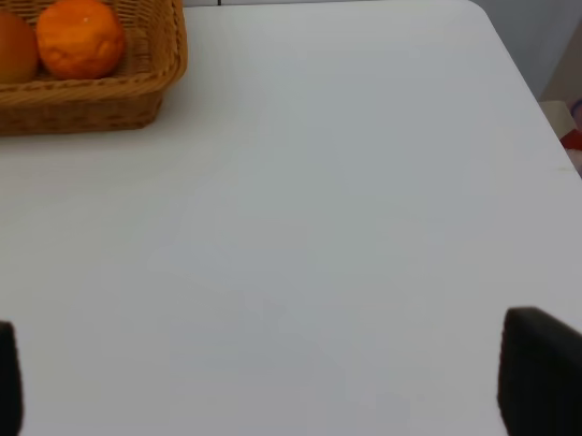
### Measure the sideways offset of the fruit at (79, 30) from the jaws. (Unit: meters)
left by 0.129 meters

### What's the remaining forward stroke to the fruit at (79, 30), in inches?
16.7 inches

